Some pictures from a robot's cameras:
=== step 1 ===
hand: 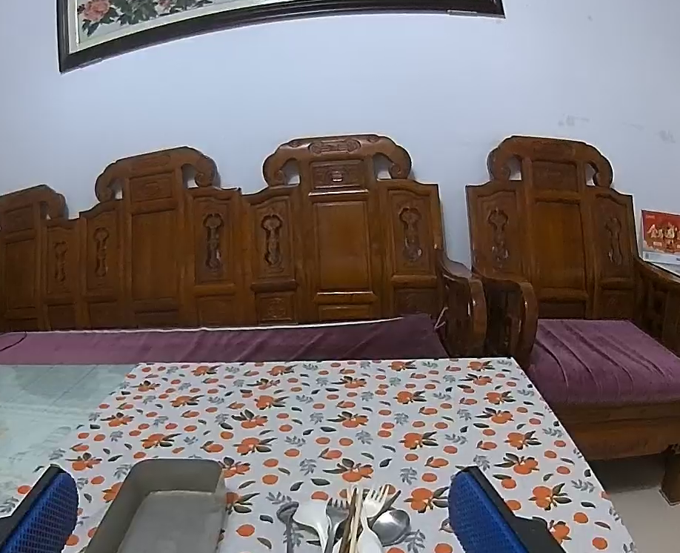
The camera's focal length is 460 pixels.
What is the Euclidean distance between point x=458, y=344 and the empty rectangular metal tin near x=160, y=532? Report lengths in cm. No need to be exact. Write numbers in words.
Ninety centimetres

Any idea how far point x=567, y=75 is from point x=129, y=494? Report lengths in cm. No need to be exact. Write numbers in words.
One hundred eighty-eight centimetres

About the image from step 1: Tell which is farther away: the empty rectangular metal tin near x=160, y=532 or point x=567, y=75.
Point x=567, y=75

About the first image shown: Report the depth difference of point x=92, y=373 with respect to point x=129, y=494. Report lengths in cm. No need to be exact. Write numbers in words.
Forty-six centimetres

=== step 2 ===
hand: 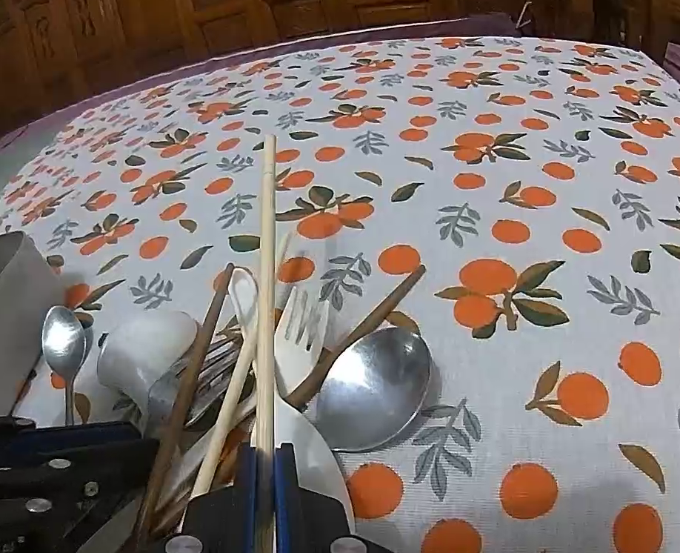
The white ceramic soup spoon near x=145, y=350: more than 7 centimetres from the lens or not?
Yes

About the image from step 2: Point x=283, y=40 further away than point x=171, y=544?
Yes

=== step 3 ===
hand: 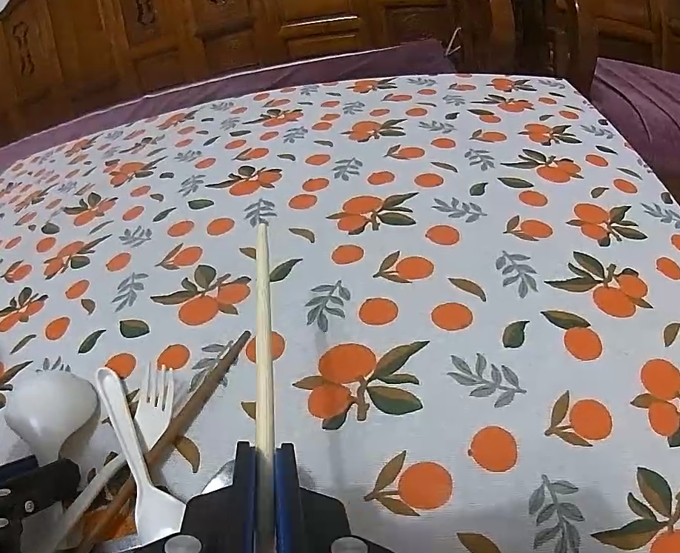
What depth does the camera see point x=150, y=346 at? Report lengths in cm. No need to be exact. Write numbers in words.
Twenty-four centimetres

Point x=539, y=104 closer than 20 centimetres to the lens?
No

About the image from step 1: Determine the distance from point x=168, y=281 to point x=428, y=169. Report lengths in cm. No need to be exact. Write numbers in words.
One hundred five centimetres

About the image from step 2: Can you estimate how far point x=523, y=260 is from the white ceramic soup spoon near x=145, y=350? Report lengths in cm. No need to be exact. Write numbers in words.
Eighteen centimetres

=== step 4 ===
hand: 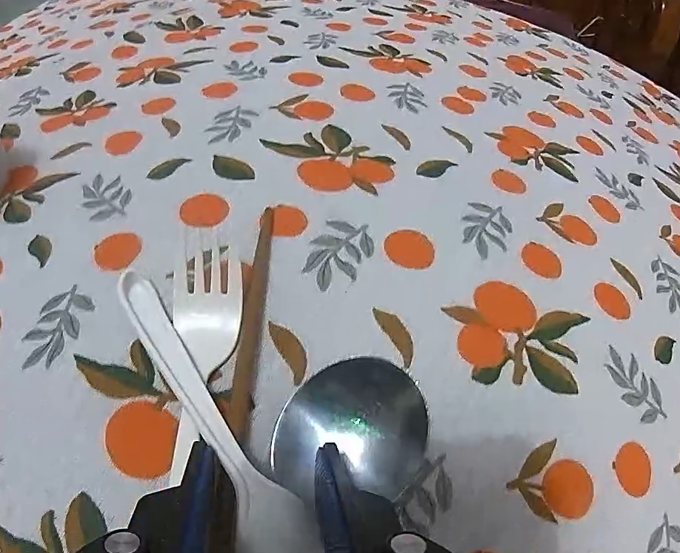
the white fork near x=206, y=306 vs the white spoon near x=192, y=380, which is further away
The white fork

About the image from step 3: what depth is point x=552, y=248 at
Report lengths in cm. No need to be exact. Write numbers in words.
Twenty-six centimetres

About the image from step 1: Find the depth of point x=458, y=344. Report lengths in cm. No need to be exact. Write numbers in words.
One hundred seventeen centimetres

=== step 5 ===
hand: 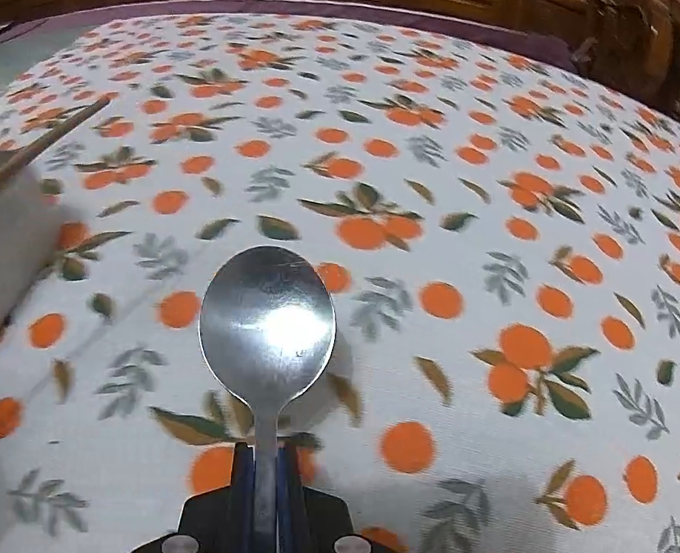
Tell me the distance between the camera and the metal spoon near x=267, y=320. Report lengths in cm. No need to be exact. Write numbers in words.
Fourteen centimetres

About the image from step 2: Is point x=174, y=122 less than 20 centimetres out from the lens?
No

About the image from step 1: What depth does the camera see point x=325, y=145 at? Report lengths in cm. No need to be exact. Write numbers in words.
One hundred sixty centimetres

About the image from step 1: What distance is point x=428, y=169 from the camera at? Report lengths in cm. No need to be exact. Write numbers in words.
One hundred sixty-one centimetres

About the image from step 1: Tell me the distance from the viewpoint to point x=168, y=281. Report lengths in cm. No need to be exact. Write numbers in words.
One hundred sixty-three centimetres

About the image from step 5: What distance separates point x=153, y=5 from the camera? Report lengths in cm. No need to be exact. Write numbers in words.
One hundred eight centimetres

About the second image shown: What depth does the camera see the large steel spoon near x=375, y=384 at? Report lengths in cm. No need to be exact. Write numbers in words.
Fifteen centimetres

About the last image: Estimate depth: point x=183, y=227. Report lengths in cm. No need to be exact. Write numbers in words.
Twenty-three centimetres

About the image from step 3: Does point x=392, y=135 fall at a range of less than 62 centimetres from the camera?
Yes

